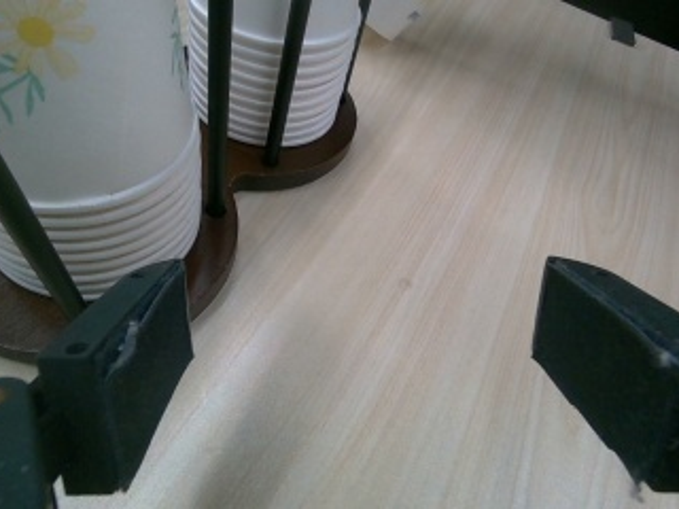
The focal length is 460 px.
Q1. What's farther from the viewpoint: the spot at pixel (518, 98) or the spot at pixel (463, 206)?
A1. spot at pixel (518, 98)

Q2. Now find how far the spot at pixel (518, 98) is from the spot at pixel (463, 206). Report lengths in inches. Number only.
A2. 5.0

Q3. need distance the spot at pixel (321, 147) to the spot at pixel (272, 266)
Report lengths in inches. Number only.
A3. 2.7

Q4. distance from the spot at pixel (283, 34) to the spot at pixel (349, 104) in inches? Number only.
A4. 3.1

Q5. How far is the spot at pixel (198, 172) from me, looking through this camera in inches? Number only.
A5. 6.1

